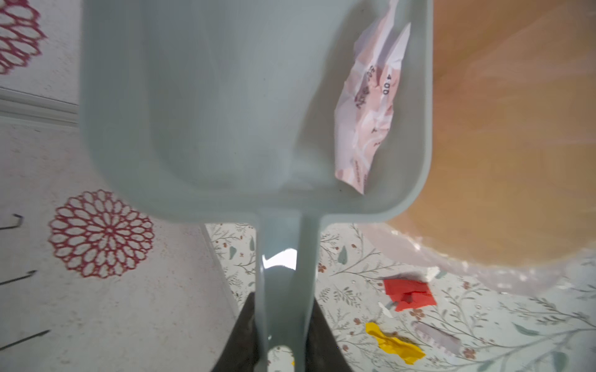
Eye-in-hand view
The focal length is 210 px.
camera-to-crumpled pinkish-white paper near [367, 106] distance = 10.7 cm.
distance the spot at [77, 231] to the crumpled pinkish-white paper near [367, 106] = 50.5 cm.
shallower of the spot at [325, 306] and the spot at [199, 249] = The spot at [325, 306].
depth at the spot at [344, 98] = 10.7 cm.
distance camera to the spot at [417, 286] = 32.4 cm.
